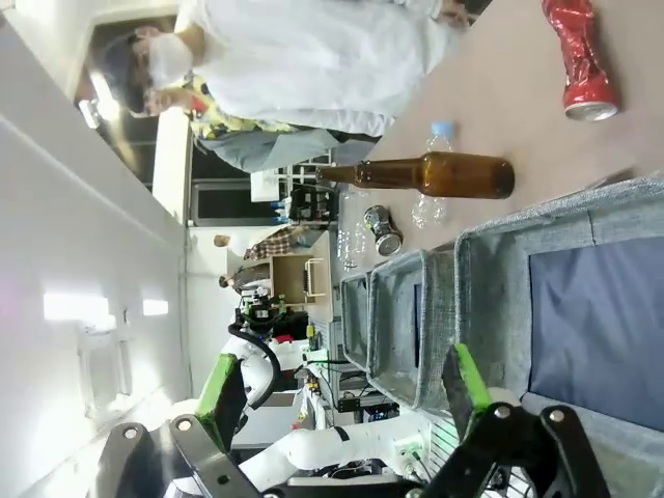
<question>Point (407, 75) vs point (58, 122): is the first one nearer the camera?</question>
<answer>yes</answer>
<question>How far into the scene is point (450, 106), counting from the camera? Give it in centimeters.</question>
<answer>56.2</answer>
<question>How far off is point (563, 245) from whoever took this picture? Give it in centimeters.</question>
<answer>32.7</answer>
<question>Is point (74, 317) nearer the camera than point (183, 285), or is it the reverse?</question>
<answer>point (74, 317)</answer>
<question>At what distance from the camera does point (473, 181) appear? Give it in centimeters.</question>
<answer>41.3</answer>
